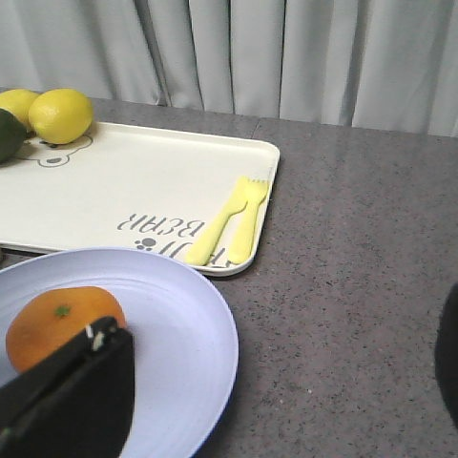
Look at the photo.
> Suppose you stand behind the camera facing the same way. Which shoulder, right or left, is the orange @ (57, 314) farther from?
Right.
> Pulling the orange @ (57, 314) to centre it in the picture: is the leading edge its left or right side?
Right.
